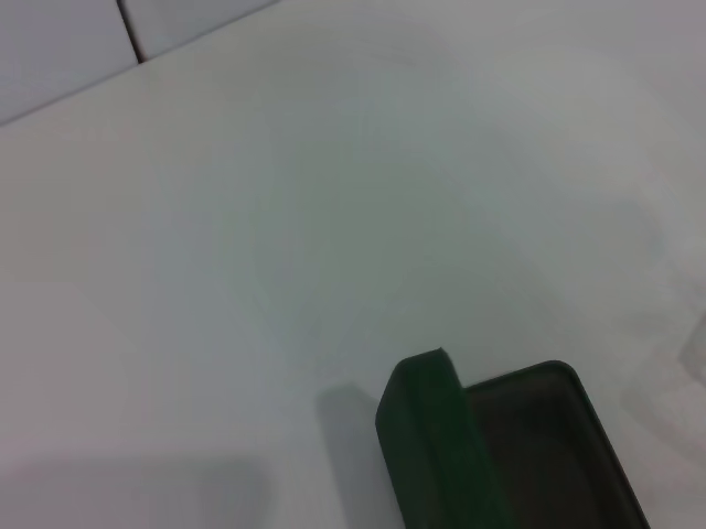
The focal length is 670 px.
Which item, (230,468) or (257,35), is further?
(257,35)

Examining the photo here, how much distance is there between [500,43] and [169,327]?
9.93 inches

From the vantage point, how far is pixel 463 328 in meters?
0.322

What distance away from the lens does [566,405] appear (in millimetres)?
307

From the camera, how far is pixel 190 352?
1.040 feet

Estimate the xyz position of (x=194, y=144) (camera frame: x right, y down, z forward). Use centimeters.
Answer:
(-8.3, -6.8, 37.1)

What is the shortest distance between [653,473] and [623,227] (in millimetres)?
121

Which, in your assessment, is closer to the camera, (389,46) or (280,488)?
(280,488)

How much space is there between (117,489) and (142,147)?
0.591 feet

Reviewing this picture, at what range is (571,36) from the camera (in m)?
0.404

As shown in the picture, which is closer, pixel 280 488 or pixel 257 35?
pixel 280 488

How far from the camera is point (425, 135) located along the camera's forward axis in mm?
372

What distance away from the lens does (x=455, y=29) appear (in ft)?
1.336

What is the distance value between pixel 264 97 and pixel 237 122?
0.075 feet

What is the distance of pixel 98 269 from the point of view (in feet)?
1.103

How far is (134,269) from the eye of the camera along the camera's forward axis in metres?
0.336

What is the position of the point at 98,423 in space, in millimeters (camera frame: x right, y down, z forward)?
(-111, 71, 305)

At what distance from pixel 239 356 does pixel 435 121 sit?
170 mm

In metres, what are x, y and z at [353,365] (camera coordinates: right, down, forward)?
(0.004, 0.046, 0.313)

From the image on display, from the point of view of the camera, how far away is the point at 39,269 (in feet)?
1.106

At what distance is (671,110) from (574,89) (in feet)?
0.176
